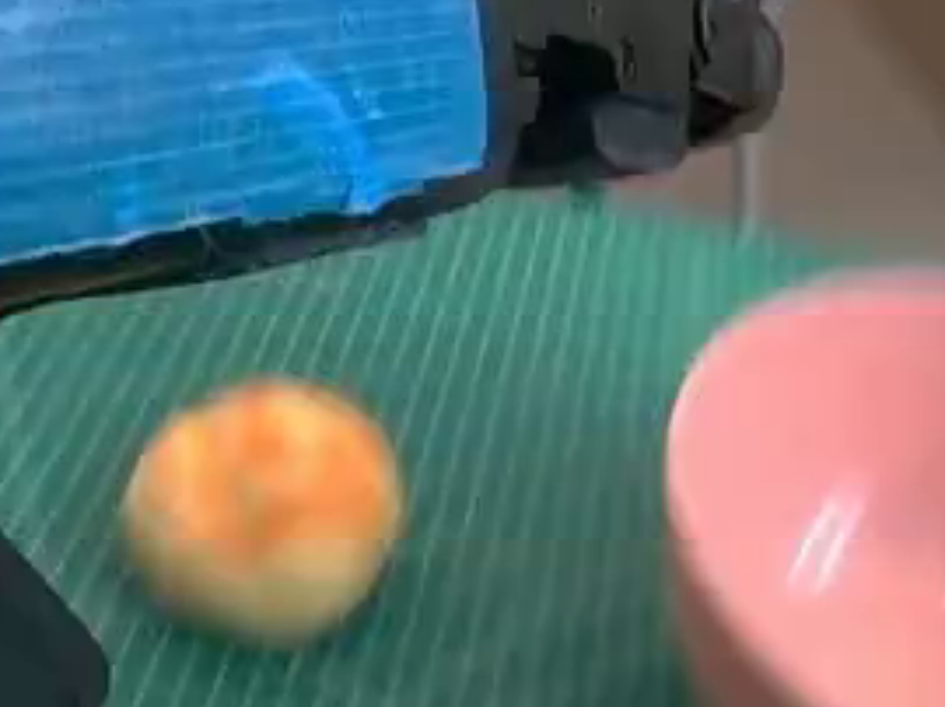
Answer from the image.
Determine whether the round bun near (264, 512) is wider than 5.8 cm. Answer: yes
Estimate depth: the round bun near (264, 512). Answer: 380 mm
